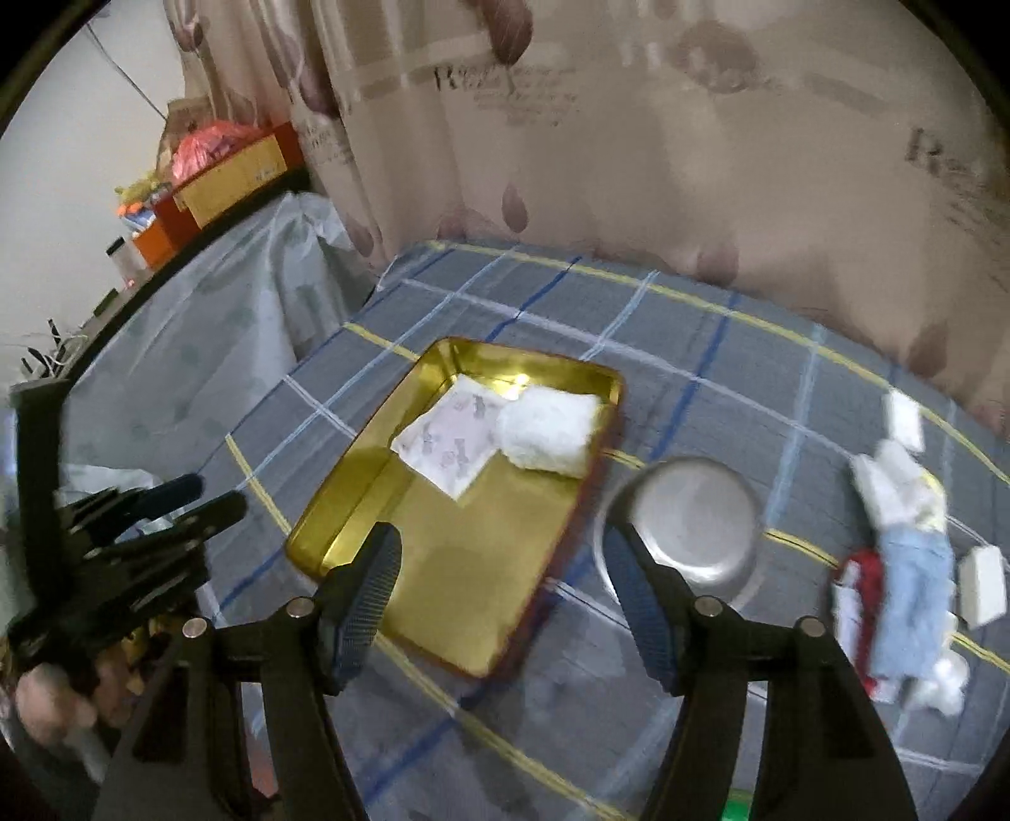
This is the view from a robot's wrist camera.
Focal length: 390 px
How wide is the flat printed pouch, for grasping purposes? 0.094m
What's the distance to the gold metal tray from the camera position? 0.261m
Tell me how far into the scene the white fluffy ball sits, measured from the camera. 0.263m
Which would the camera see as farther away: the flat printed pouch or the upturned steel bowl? the flat printed pouch
